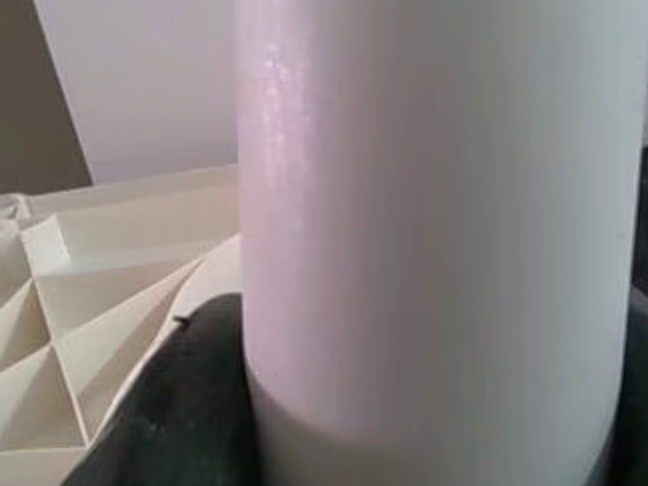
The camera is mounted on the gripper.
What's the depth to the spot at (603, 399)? roughly 6.4 cm
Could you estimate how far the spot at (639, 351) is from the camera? roughly 6.9 cm
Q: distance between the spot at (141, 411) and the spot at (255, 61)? roughly 3.0 cm
